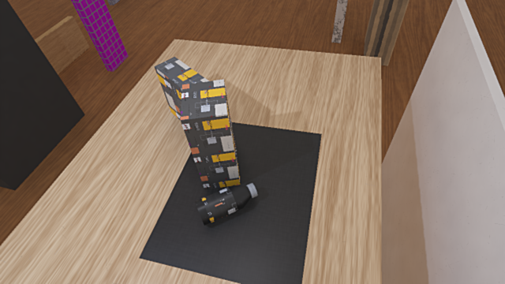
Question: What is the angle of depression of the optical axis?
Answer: 49°

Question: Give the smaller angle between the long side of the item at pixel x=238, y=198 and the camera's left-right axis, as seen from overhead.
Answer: 25°

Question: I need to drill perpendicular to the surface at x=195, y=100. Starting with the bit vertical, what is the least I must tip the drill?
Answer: 0°

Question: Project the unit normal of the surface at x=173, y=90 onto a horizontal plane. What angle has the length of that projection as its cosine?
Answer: 0°

